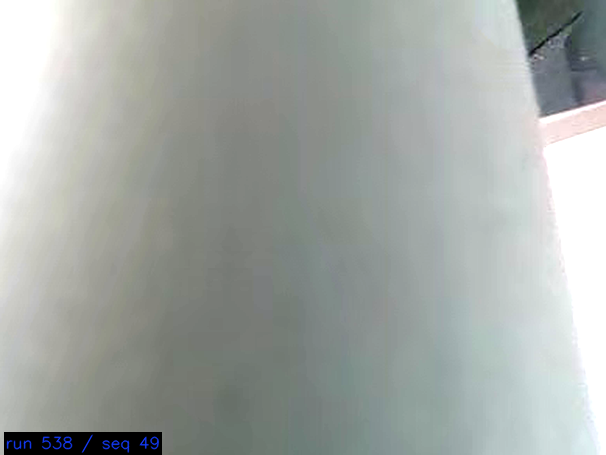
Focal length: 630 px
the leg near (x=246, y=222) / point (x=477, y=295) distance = 0.016 m
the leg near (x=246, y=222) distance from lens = 0.042 m
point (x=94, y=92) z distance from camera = 0.047 m
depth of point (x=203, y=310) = 0.040 m
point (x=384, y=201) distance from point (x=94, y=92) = 0.023 m
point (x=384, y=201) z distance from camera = 0.042 m
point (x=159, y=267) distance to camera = 0.042 m
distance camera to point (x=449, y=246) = 0.042 m
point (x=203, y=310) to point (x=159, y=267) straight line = 0.004 m
